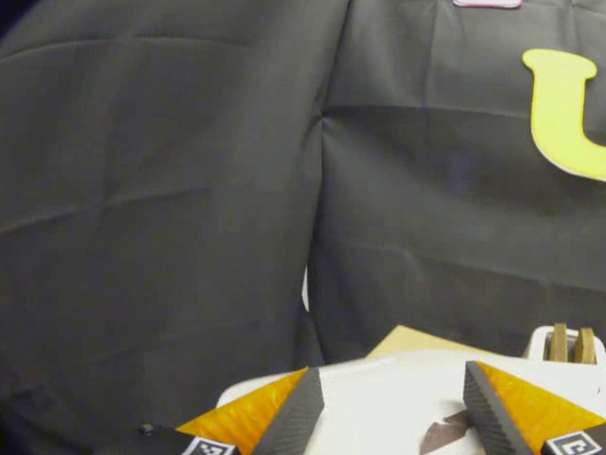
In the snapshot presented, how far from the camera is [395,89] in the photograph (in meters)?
0.708

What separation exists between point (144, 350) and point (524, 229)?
3.203 feet

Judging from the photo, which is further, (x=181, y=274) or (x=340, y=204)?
(x=340, y=204)

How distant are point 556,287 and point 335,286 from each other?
0.618 metres

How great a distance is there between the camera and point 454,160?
628 millimetres

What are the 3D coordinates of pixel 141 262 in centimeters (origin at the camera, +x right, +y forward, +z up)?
(-38.2, 64.6, -8.4)

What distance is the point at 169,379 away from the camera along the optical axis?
2.377ft

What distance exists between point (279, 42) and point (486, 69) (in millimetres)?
537

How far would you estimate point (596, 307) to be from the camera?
0.436 meters

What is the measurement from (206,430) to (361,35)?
39.92 inches

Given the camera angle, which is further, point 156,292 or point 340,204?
point 340,204

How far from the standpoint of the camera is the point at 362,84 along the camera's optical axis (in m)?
0.772

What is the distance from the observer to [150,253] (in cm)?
65.9

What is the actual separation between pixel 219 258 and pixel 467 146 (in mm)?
676

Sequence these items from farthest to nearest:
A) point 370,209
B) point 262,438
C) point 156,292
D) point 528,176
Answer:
1. point 370,209
2. point 156,292
3. point 528,176
4. point 262,438

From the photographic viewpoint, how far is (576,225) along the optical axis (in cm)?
45.8

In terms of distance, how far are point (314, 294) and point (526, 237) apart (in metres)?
0.670

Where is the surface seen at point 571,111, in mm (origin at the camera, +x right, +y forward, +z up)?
(532, 419, 296)

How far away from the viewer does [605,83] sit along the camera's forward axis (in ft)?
1.145

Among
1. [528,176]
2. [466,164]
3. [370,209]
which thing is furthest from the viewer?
[370,209]

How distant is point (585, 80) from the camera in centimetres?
38.0

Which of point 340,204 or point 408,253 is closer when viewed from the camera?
point 408,253

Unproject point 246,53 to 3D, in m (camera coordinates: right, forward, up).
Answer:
(-0.175, 0.665, 0.488)
